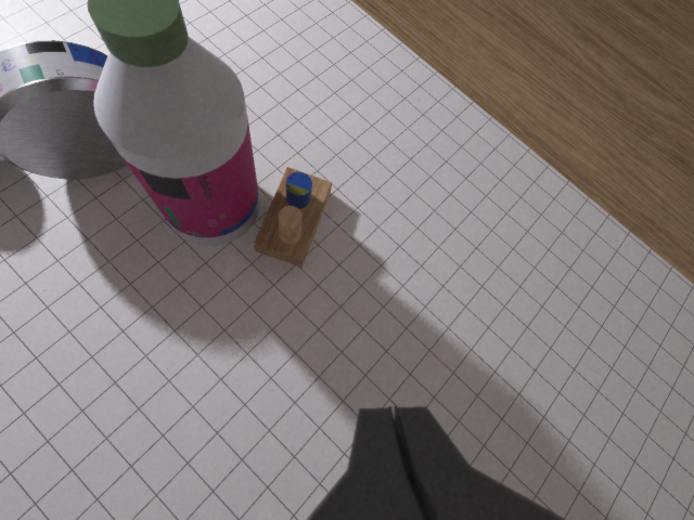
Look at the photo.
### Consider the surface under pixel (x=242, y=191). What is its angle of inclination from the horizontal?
About 90°.

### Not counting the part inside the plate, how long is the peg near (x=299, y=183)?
About 2cm.

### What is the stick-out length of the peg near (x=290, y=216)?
About 3cm.

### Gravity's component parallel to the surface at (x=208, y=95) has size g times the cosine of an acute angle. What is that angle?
About 33°.

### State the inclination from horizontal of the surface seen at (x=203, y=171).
About 89°.

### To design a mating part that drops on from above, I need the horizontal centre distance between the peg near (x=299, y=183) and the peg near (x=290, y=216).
About 3cm.

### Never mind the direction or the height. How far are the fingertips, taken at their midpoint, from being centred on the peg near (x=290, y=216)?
About 11cm.

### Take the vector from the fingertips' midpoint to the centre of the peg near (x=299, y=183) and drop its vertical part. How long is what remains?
About 14cm.

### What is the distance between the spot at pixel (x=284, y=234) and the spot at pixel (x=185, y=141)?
About 9cm.

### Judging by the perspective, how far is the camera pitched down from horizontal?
About 69°.

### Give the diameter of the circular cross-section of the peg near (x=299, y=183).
About 2cm.

